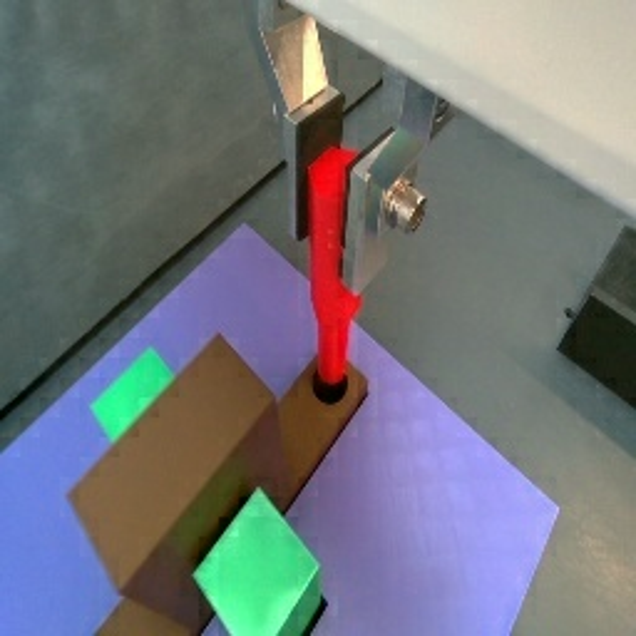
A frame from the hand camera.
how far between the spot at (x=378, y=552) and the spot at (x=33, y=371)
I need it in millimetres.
It comes to 263 mm.

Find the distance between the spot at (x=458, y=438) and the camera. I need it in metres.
It's 0.202 m away.

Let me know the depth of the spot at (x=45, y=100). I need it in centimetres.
Somewhere near 28.5 cm.

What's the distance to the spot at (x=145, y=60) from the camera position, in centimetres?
The spot at (x=145, y=60) sits about 32.0 cm away.

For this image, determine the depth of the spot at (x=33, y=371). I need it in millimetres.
About 283 mm.

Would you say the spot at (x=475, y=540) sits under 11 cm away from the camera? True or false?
False

